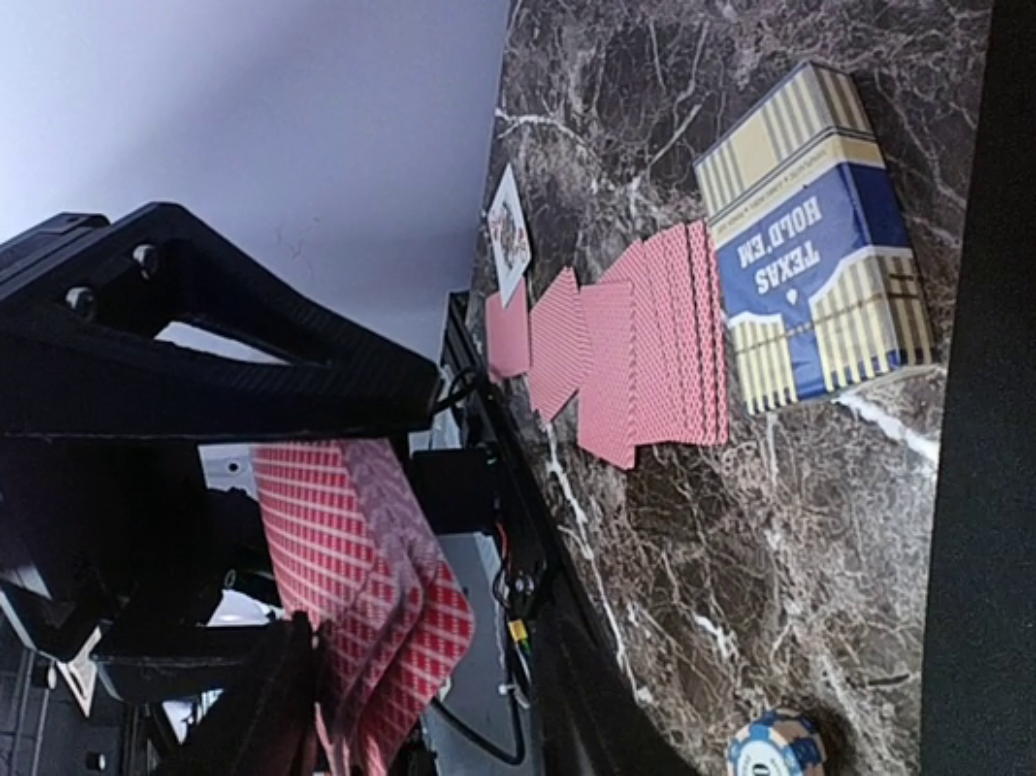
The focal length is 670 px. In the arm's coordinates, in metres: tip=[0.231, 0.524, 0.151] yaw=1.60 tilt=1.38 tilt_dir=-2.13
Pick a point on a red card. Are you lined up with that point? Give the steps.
Red card: at (559, 328)
Going straight down, the gripper lands at: (425, 648)
Offset right in the image ≈ -0.261 m, ignoring height (the point only appears right of the landing spot because of the viewpoint)
Offset up in the image ≈ 0.080 m
Image right, in the arm's axes = (cos(yaw), sin(yaw)) = (cos(1.60), sin(1.60)) = (-0.029, 1.000)
Image up, in the arm's axes = (-sin(yaw), cos(yaw)) = (-1.000, -0.029)
Move = offset right × image right + offset up × image up = -0.261 × (-0.029, 1.000) + 0.080 × (-1.000, -0.029) = (-0.072, -0.263) m
Target = tip + move = (0.231, 0.524) + (-0.072, -0.263) = (0.159, 0.261) m
Length of the move = √((-0.072)² + (-0.263)²) = 0.273 m
Lined up (within 0.02 m)? 0.273 ≥ 0.02, so no
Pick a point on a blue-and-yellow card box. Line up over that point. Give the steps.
Blue-and-yellow card box: at (825, 315)
Going straight down, the gripper lands at: (425, 648)
Offset right in the image ≈ -0.031 m, ignoring height (the point only appears right of the landing spot because of the viewpoint)
Offset up in the image ≈ 0.059 m
Image right, in the arm's axes = (cos(yaw), sin(yaw)) = (cos(1.60), sin(1.60)) = (-0.029, 1.000)
Image up, in the arm's axes = (-sin(yaw), cos(yaw)) = (-1.000, -0.029)
Move = offset right × image right + offset up × image up = -0.031 × (-0.029, 1.000) + 0.059 × (-1.000, -0.029) = (-0.058, -0.033) m
Target = tip + move = (0.231, 0.524) + (-0.058, -0.033) = (0.173, 0.491) m
Length of the move = √((-0.058)² + (-0.033)²) = 0.067 m
Lined up before moving (within 0.02 m)? 0.067 ≥ 0.02, so no
